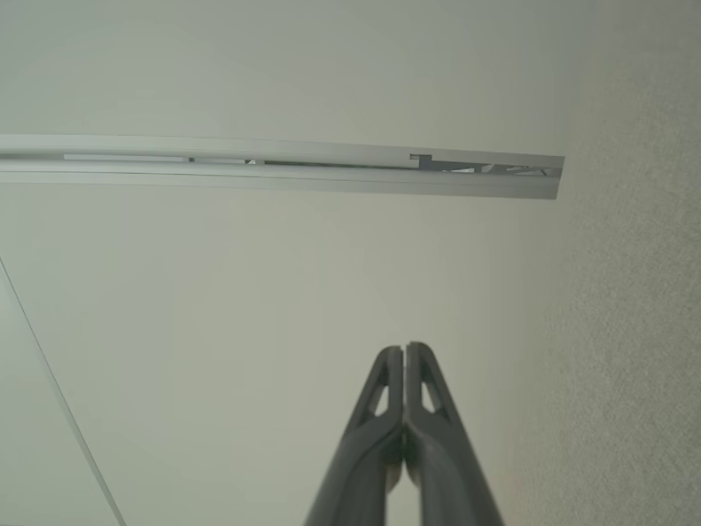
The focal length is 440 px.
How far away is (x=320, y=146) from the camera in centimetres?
59.3

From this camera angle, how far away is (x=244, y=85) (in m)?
0.57

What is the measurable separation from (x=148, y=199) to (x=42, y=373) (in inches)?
17.98

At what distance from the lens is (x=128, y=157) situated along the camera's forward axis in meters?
0.63

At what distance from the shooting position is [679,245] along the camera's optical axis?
189mm

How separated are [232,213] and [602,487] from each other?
55.7 centimetres

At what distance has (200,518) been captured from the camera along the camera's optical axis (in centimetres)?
104.4

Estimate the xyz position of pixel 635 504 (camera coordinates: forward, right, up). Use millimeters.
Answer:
(209, 150, -128)

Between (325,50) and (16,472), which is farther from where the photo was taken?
(16,472)

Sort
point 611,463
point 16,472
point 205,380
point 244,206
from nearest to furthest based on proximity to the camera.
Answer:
point 611,463, point 244,206, point 205,380, point 16,472

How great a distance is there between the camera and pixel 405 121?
56.4 centimetres

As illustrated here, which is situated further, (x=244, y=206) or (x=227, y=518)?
(x=227, y=518)

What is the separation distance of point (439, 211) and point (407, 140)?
0.359 feet

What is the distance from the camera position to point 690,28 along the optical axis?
0.635ft

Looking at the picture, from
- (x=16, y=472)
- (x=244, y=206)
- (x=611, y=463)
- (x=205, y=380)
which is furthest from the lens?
(x=16, y=472)

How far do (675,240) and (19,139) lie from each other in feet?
2.48

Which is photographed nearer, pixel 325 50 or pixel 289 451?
pixel 325 50

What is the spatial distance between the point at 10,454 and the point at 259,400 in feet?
2.00

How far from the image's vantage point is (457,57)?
1.739 ft

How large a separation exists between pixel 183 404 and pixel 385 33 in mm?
727

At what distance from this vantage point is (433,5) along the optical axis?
513 millimetres

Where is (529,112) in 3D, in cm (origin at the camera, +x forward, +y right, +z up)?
(55.3, 23.1, 19.6)

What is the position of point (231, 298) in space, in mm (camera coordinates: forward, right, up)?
(722, -190, -57)
